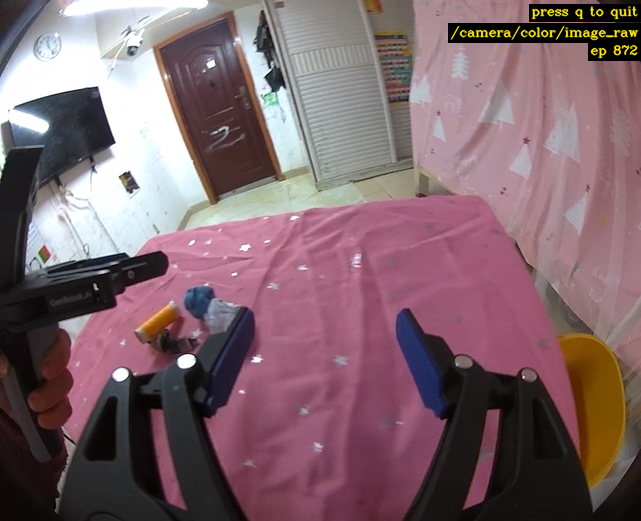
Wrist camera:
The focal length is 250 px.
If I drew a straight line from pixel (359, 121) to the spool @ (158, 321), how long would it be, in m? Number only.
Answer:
2.09
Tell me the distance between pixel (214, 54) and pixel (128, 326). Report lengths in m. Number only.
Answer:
2.72
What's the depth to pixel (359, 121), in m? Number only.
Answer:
1.86
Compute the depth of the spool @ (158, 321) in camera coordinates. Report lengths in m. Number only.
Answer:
0.20
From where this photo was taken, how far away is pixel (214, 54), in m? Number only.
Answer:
1.70
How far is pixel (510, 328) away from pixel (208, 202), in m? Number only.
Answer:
2.98
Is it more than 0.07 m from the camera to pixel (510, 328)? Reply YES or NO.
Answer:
YES
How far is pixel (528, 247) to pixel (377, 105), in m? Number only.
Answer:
1.65
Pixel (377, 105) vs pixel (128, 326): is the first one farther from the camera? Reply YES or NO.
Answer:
YES
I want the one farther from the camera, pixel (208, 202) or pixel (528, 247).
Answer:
pixel (208, 202)
